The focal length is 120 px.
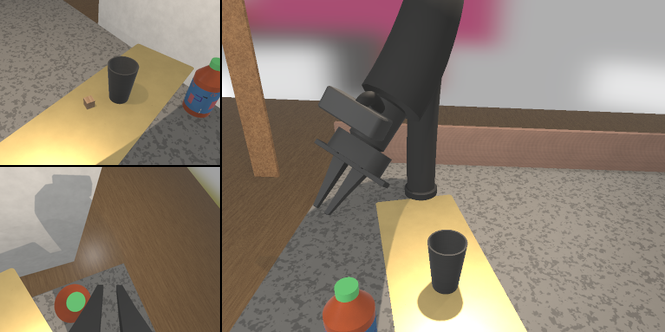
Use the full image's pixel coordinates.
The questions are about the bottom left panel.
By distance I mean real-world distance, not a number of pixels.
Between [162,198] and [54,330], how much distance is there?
2.738 meters

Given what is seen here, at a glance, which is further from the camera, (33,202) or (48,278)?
(48,278)

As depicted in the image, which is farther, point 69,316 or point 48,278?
point 48,278

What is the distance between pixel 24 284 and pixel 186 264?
2.108 m

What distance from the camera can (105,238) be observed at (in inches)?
59.93

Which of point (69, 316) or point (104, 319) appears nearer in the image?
point (69, 316)

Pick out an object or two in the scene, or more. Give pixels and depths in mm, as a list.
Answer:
- bottle (71,302): 191 mm

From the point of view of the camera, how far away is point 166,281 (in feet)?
5.207

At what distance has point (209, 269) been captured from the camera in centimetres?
202.1

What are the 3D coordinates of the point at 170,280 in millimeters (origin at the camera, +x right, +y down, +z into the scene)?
(824, 420, 1623)

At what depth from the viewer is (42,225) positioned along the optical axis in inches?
21.94

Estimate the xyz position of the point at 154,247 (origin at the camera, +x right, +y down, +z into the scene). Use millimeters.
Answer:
(656, -35, 1771)

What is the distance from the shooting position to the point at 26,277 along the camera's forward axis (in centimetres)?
105.5

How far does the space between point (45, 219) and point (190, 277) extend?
2.030 m

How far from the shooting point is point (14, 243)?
1.937 feet

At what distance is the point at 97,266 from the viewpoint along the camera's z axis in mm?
1334

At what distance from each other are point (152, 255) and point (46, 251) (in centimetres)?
136.0

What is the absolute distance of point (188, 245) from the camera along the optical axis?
208.7 cm
